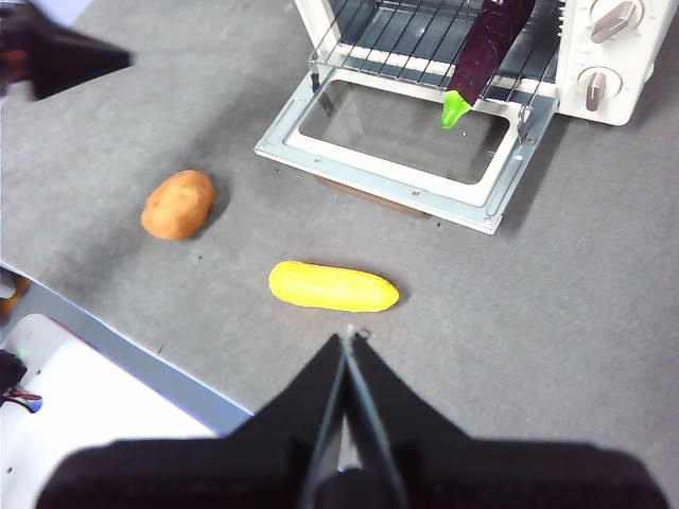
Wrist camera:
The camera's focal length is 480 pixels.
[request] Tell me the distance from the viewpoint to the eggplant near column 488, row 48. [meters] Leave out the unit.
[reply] 0.439
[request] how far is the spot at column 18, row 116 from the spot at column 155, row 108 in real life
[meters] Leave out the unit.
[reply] 0.270
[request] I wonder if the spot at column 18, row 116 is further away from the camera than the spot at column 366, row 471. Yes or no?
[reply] yes
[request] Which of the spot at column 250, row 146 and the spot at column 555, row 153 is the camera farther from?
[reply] spot at column 250, row 146
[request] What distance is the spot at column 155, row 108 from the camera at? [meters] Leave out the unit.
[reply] 0.700
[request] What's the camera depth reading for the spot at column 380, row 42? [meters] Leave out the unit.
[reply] 0.598
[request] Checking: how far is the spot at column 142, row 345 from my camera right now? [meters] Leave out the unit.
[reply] 0.537
